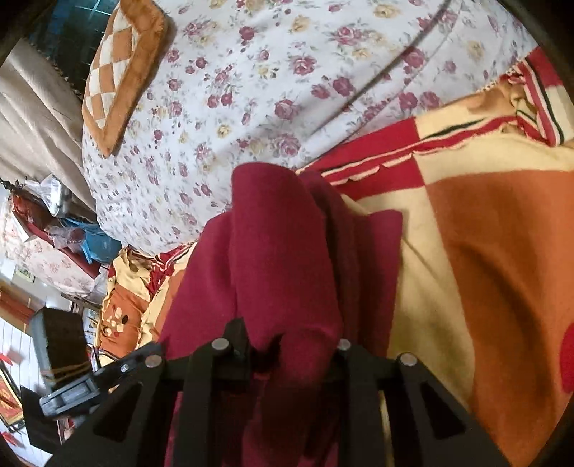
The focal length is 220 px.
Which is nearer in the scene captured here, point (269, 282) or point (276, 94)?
point (269, 282)

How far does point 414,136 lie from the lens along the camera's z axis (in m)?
0.158

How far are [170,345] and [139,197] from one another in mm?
494

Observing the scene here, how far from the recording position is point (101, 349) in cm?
49.4

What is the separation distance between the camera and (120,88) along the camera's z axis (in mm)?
263

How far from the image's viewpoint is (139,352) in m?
0.142

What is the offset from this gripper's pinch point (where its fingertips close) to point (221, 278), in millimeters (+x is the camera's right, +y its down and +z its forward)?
(-42, -12, 29)

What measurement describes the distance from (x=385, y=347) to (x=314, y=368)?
1.73 inches

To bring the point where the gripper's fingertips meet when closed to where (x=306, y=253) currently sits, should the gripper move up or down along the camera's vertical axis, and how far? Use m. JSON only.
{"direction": "up", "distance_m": 0.033}

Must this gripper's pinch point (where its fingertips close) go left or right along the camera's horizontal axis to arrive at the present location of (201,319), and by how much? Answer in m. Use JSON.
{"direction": "left", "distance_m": 0.057}

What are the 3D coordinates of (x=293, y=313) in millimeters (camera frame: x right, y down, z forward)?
(7, 28, 87)

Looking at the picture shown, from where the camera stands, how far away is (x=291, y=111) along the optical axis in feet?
0.673

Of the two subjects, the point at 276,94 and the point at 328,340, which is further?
the point at 276,94

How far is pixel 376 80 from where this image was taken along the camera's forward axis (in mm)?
155

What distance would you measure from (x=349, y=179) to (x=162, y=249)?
21.21 inches

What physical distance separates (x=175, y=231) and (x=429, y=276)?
19.37 inches

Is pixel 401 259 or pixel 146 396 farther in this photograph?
pixel 401 259

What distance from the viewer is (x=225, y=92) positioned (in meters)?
0.240

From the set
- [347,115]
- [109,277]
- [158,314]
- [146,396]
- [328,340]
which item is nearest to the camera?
[146,396]

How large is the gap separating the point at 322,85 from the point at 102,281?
179.2 centimetres

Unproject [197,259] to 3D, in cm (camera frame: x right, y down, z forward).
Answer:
(-7.3, 1.3, 19.2)

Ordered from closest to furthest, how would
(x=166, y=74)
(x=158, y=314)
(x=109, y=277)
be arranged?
(x=166, y=74)
(x=158, y=314)
(x=109, y=277)

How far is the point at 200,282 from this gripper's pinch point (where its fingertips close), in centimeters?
7.7

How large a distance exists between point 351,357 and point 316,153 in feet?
0.729

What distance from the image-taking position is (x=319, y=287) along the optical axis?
94 millimetres

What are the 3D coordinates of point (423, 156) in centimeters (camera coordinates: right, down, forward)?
(12.5, -7.6, 14.6)

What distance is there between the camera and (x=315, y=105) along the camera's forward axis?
0.192 meters
